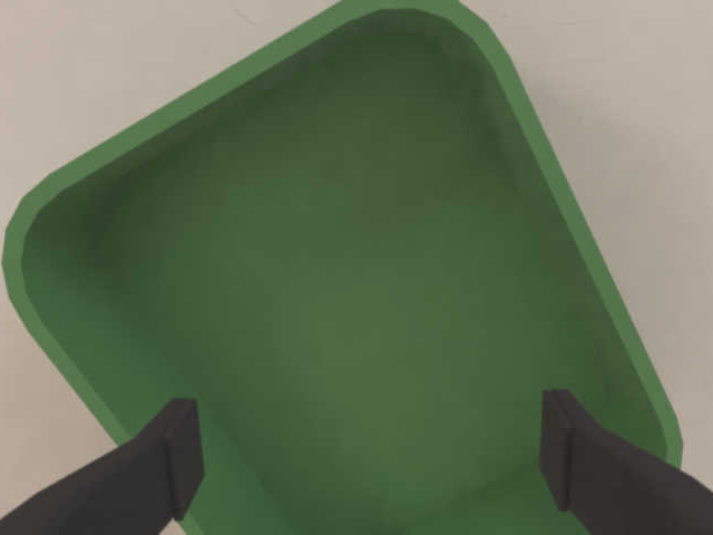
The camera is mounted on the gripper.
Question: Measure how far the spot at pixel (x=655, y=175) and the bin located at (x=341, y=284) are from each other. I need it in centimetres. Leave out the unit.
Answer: 13.0

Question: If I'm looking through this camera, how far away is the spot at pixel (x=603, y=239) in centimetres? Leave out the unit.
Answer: 23.2

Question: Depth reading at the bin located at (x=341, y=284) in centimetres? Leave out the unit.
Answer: 23.5

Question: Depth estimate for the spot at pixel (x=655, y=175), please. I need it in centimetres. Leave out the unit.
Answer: 22.5

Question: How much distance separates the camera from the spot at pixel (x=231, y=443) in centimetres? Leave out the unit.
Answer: 25.4

